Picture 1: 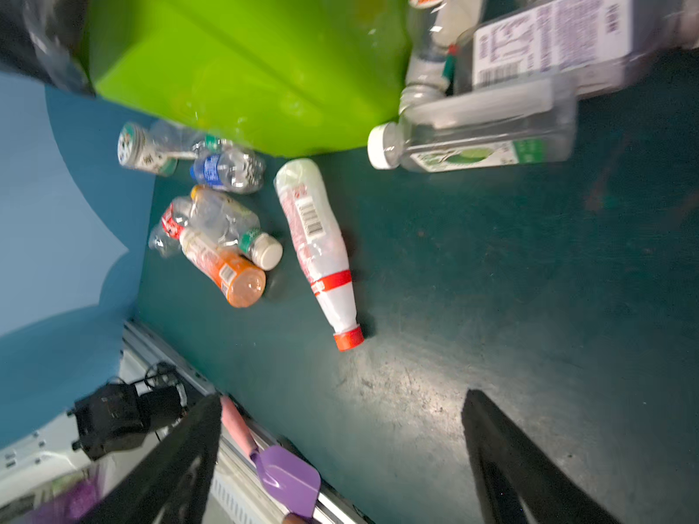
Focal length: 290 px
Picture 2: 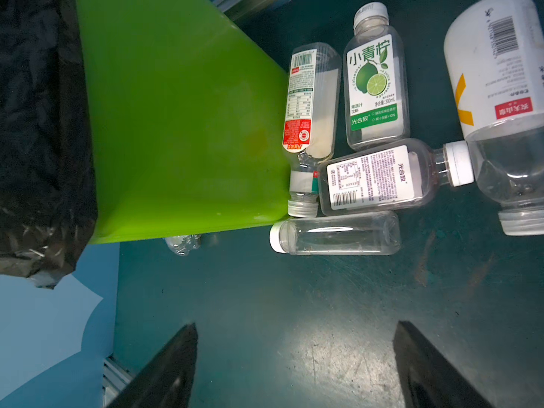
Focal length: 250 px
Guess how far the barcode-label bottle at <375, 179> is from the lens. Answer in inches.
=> 10.4
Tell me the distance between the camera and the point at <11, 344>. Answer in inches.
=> 25.7
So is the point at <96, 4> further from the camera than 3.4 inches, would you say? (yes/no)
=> yes
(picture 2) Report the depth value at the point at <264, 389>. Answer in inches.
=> 16.0
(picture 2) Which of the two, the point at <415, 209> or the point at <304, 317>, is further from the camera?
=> point at <304, 317>
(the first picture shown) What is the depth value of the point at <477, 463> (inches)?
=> 4.0
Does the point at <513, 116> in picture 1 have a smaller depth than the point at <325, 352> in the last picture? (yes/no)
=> yes
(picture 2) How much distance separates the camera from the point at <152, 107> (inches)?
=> 7.9
